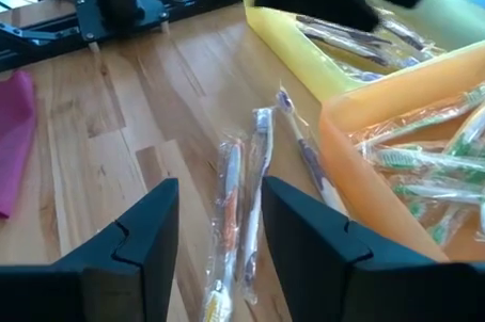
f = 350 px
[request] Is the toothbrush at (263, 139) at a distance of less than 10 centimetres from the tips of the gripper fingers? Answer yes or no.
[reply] No.
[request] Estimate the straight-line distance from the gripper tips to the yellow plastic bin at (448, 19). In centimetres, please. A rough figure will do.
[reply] Approximately 43 centimetres.
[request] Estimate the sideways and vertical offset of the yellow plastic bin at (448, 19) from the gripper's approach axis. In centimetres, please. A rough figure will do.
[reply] Right: 28 centimetres, up: 4 centimetres.
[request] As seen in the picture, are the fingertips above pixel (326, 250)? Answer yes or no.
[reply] Yes.
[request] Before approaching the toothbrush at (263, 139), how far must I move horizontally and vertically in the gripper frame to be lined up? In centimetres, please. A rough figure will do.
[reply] Right: 6 centimetres, down: 8 centimetres.
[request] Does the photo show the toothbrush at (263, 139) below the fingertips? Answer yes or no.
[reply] No.
